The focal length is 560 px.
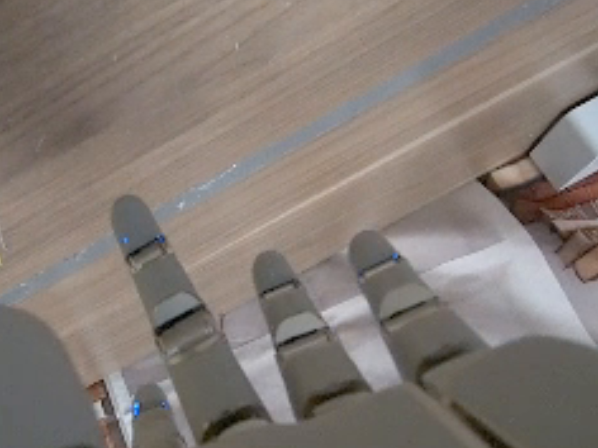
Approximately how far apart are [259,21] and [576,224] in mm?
451

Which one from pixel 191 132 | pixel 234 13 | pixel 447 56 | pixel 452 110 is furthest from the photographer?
pixel 452 110

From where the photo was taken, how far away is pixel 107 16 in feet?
0.56

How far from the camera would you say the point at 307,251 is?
51.7cm

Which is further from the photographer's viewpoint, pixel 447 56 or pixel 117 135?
pixel 447 56

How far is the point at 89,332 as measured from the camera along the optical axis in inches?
15.50

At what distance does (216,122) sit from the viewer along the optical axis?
25.9 cm

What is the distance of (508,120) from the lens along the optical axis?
19.88 inches

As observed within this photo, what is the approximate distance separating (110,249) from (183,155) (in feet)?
0.24

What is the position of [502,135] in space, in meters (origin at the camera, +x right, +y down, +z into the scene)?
(0.155, -0.063, 0.536)

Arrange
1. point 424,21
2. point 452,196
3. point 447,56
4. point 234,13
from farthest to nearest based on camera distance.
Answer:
point 452,196
point 447,56
point 424,21
point 234,13

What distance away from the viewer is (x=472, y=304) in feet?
1.86

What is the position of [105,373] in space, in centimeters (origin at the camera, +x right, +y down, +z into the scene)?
(-18.4, 13.1, 50.2)

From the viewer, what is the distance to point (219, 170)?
0.977ft

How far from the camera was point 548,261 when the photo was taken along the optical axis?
1.876 ft

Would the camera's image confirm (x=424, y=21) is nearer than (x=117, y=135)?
No

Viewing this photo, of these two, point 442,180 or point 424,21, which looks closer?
point 424,21

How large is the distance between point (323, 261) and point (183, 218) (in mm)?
273

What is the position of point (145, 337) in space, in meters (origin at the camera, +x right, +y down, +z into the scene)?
(-0.134, 0.091, 0.472)

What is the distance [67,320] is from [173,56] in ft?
0.69

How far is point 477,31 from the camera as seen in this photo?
33.7 cm

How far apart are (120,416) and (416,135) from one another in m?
0.34

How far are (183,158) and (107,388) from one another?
334 mm
